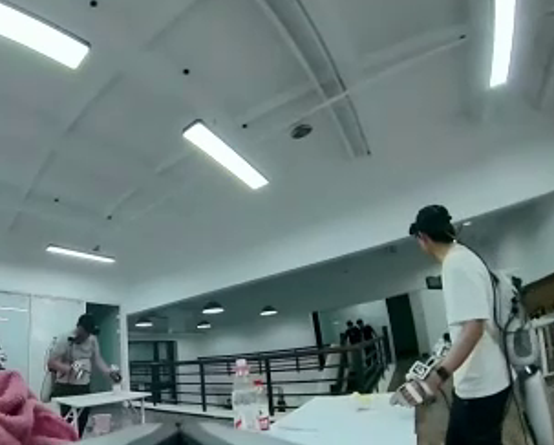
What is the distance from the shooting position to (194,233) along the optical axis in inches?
184.30

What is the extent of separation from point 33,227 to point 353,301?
601.0 cm

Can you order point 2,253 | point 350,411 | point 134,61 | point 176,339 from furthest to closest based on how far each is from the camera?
1. point 176,339
2. point 2,253
3. point 134,61
4. point 350,411

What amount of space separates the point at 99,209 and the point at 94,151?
1414mm

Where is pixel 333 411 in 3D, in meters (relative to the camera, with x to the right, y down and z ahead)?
(0.321, 0.853, 1.152)

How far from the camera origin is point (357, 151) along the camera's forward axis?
3.823m

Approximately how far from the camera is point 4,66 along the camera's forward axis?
1.609m

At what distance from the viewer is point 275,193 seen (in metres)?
4.252

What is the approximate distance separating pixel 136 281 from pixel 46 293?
1843 millimetres

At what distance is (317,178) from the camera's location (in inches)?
159.84

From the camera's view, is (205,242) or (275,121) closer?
(275,121)

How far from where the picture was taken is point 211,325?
17.496 feet

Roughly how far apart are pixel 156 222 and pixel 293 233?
8.122 feet

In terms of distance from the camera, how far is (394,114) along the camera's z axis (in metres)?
3.337

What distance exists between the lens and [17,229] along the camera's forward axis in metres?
3.377

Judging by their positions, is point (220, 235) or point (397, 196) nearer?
point (397, 196)

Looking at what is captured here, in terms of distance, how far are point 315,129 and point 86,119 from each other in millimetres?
2658

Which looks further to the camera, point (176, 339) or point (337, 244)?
point (176, 339)

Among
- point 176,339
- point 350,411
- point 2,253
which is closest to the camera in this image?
point 350,411

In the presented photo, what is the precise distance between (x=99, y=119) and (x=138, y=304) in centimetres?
370.9

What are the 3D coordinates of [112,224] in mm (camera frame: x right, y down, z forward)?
(-2846, -59, 4272)

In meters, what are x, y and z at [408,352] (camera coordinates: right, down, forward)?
(2.528, 2.208, 4.781)

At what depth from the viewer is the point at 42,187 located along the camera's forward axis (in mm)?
3063
